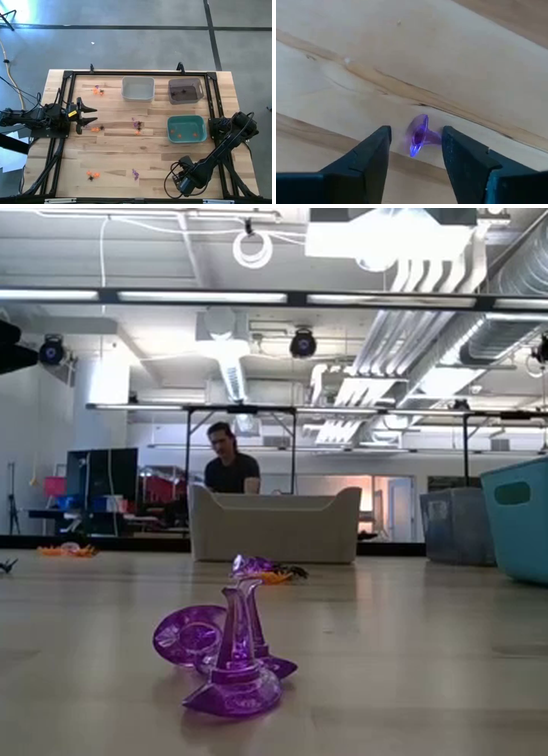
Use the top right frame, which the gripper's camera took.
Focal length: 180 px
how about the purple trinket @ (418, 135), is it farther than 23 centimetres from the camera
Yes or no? No
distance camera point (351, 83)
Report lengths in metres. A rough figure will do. About 0.10 metres
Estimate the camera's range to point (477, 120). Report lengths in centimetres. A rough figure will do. About 11 centimetres
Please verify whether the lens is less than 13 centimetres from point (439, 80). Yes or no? Yes
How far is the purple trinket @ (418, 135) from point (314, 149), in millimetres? About 63 millimetres
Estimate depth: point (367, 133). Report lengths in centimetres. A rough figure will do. About 11 centimetres
